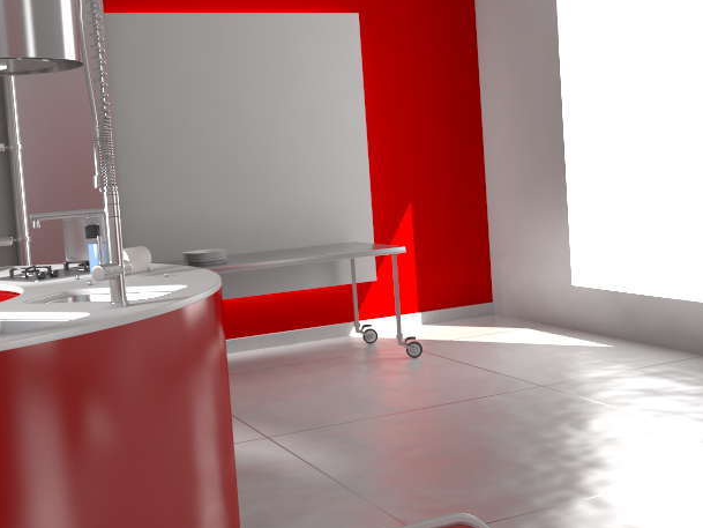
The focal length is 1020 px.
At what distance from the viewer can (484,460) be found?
13.4ft

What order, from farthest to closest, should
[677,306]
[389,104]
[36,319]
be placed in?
[389,104] → [677,306] → [36,319]

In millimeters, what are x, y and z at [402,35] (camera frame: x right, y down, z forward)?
(363, -1635, 7262)

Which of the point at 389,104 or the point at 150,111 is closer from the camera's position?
the point at 150,111

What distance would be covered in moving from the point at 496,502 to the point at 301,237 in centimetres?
339

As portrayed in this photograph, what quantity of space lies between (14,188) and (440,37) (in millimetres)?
3291

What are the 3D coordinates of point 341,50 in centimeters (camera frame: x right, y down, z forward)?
(-7, -142, 675)

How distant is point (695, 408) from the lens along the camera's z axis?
4628 mm

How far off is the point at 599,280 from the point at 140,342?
16.0 ft

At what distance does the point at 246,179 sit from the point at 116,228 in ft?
12.9

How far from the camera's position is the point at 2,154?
592 centimetres

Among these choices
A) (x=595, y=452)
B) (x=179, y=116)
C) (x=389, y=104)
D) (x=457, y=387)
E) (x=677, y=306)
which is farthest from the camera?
(x=389, y=104)

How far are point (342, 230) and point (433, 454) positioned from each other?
2836 mm

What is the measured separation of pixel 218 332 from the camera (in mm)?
3025

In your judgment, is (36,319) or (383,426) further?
(383,426)

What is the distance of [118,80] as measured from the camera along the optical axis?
243 inches

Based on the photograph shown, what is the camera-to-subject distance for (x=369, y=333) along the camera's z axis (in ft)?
22.4

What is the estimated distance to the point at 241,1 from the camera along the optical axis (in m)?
6.76

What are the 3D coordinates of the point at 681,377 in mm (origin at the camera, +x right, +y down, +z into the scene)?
(1694, 580, 5250)

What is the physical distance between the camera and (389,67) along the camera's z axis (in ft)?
23.7

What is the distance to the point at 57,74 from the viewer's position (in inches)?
234

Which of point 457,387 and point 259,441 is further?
point 457,387

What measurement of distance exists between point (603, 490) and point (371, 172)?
3.95 m
